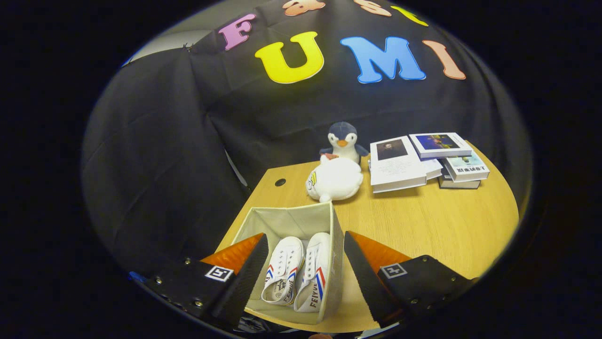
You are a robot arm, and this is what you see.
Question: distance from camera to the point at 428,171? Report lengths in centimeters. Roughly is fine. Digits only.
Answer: 37

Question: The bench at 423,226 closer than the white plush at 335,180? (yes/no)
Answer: Yes

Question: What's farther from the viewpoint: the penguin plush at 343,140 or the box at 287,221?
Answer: penguin plush

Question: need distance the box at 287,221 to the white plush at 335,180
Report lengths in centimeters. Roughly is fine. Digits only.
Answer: 21

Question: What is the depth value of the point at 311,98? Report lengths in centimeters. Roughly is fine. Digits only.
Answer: 67

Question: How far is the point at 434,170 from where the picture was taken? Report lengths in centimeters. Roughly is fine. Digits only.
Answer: 36

